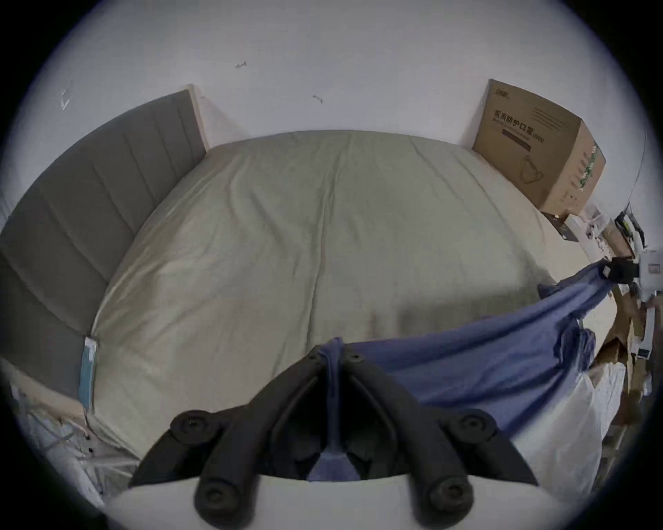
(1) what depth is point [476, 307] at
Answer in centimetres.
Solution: 26.0
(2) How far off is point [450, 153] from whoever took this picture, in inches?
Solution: 27.6
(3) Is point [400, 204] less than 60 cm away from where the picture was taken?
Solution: yes
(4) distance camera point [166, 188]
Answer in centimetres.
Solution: 50.0
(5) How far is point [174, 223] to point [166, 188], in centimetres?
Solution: 27.3
